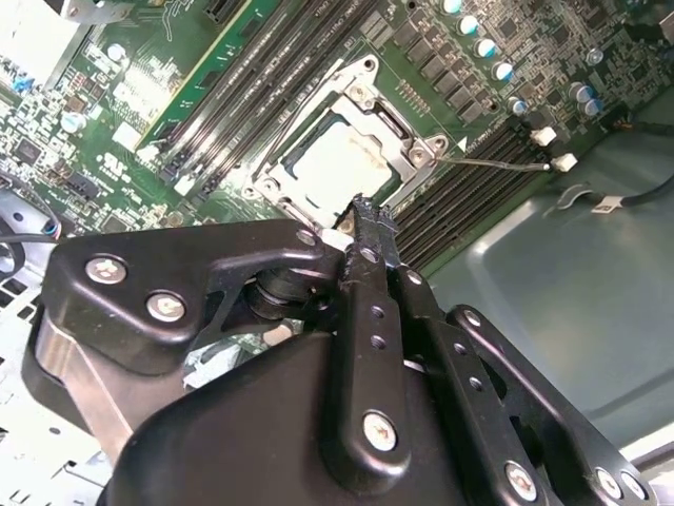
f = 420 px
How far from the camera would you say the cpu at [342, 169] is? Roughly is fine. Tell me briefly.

The cpu at [342, 169] sits about 225 mm away.

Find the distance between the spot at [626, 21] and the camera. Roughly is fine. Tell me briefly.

It's 197 mm away.

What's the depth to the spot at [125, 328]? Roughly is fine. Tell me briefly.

Depth: 65 mm.

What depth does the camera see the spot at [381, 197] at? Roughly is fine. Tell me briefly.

That's 236 mm.

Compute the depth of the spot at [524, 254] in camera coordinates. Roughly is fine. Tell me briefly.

Close to 225 mm.

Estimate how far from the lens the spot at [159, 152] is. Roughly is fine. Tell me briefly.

Depth: 215 mm.

